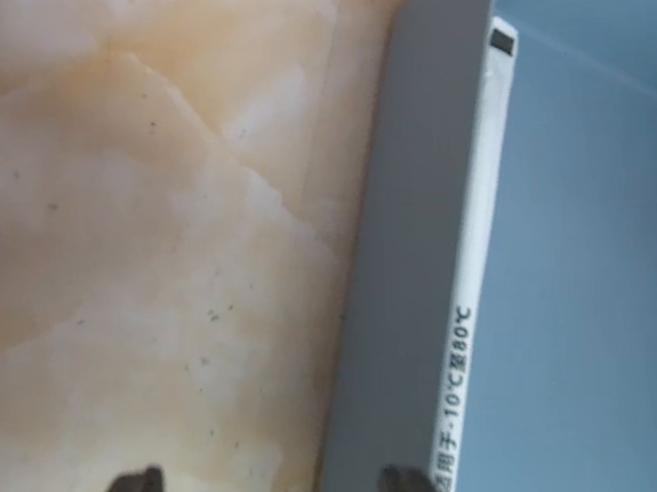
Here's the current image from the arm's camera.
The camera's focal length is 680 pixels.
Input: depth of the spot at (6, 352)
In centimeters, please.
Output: about 12.3 centimeters
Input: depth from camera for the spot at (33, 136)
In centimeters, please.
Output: about 12.2 centimeters
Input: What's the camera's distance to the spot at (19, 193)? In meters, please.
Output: about 0.121 meters
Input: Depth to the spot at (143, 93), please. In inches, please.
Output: about 5.2 inches
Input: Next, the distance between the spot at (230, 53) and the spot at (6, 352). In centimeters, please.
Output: about 7.1 centimeters
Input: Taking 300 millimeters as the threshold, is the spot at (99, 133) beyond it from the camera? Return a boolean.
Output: false
